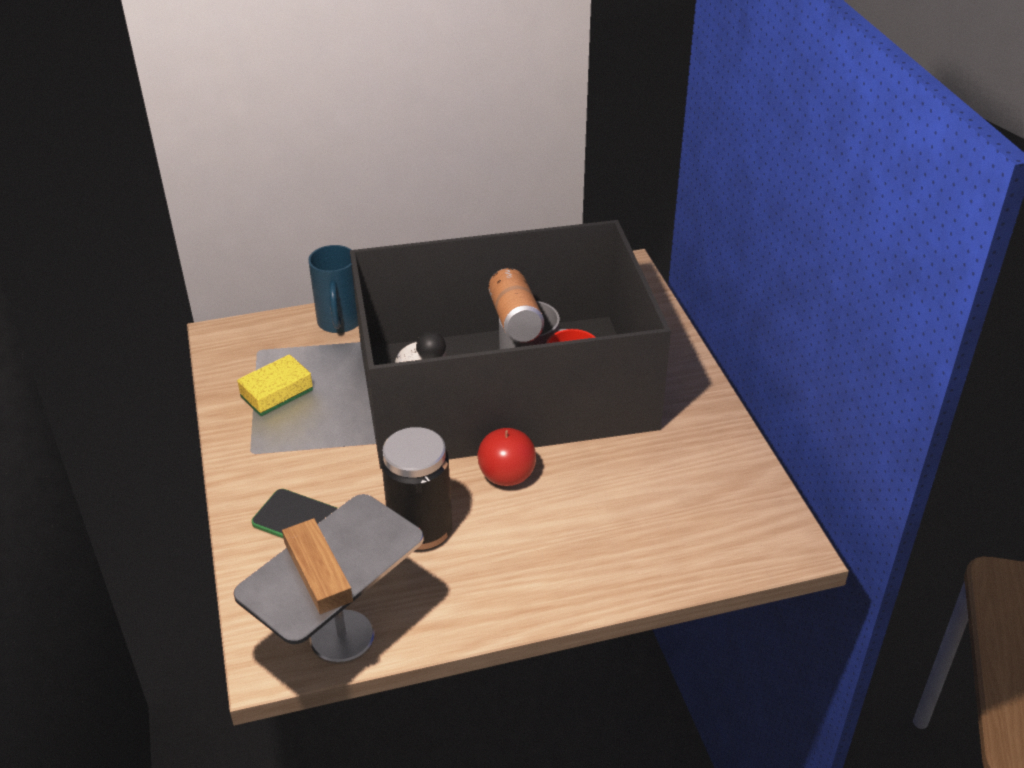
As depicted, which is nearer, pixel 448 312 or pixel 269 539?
pixel 269 539

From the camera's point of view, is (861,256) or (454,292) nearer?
(861,256)

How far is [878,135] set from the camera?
1293mm

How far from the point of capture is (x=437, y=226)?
223.0 cm

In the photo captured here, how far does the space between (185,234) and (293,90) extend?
32.8cm

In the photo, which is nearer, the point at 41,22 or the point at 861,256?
the point at 861,256

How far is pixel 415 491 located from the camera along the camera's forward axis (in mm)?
1385

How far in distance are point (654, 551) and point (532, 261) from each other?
479mm

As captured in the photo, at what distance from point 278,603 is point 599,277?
0.743 m

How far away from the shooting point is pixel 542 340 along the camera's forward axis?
1.622 metres

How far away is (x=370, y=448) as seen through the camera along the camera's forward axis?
1.596m

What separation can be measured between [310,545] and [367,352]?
0.992ft

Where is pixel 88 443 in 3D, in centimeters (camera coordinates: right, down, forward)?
(-103.5, 14.5, 293.3)

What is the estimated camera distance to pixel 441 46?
2005mm

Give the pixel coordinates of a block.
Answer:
[317, 566]

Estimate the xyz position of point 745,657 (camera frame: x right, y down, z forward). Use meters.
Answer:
(0.386, 0.452, 1.983)

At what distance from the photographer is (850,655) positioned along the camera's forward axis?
1.591 meters

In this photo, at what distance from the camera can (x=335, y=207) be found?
2.147 m

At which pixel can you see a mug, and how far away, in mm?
[333,288], 1709 mm
